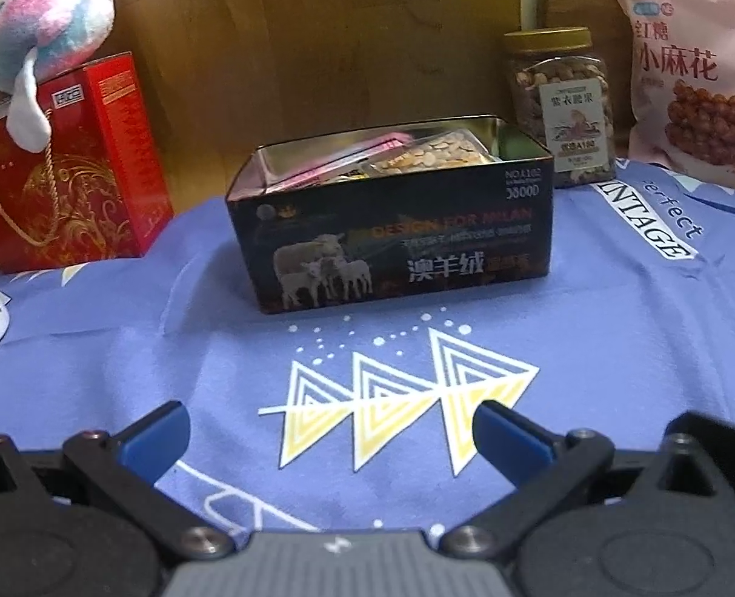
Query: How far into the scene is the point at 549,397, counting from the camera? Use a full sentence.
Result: The range from the camera to the point at 549,397 is 21.6 centimeters.
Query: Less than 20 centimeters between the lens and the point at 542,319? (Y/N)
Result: N.
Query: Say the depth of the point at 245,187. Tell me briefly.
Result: The depth at the point at 245,187 is 30.3 centimeters.
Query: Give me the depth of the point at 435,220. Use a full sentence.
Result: Measured from the camera, the point at 435,220 is 26.7 centimeters away.
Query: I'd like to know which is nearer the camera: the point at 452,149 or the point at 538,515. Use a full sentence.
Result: Of the point at 452,149 and the point at 538,515, nearest the camera position is the point at 538,515.
